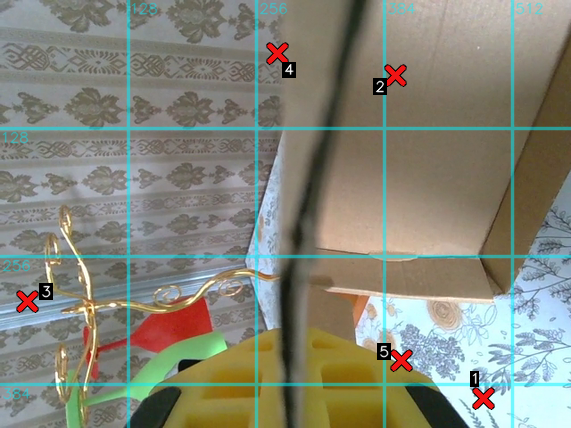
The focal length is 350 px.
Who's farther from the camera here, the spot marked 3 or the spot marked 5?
The spot marked 3.

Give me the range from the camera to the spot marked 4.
~0.517 metres.

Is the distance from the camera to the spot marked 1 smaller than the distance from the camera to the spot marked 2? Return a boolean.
False

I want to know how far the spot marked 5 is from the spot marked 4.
~0.449 metres.

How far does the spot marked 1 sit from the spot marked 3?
~0.869 metres.

